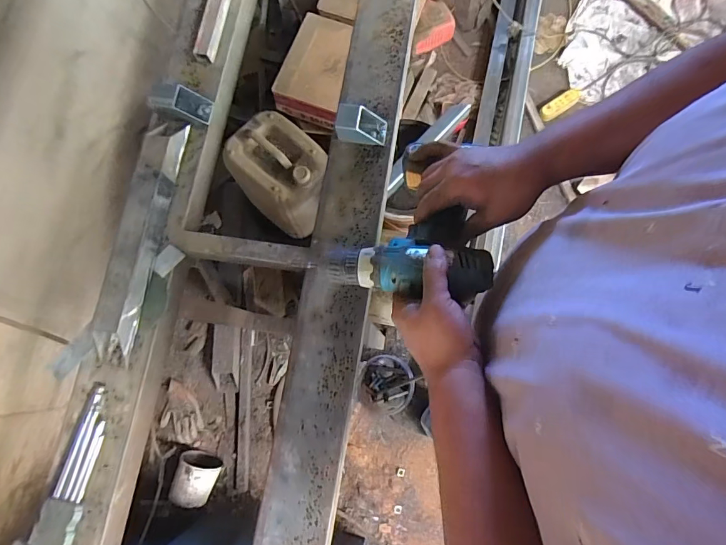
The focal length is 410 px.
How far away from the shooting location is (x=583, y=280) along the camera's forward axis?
0.945 ft

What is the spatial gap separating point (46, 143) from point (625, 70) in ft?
6.202

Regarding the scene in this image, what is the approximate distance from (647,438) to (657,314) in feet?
0.214

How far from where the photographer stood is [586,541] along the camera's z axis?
0.197m

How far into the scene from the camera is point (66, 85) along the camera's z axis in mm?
1106

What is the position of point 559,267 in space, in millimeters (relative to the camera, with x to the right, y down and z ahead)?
(164, -4, 330)

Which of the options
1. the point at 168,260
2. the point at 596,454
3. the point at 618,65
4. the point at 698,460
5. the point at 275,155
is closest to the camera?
the point at 698,460

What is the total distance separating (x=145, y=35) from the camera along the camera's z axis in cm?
126.8

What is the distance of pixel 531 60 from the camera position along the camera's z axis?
4.971ft

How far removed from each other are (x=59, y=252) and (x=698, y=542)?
136.2 centimetres

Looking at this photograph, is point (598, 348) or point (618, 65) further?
point (618, 65)

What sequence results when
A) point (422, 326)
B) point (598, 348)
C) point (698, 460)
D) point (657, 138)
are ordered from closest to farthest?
point (698, 460) → point (598, 348) → point (657, 138) → point (422, 326)

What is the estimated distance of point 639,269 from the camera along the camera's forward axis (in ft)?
0.789

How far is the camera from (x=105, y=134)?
1.244 metres

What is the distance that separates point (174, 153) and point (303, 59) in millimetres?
657

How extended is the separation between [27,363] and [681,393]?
1.317 m

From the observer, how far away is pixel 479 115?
5.069 feet

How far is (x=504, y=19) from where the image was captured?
1.495m

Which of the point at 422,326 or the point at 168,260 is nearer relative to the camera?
the point at 422,326

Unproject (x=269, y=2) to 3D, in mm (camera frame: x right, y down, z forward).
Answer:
(-314, -921, 1428)

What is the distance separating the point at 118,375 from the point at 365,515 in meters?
0.973

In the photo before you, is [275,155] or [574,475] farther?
[275,155]

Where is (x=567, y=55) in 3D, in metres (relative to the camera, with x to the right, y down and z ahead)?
(0.792, -0.837, 1.532)
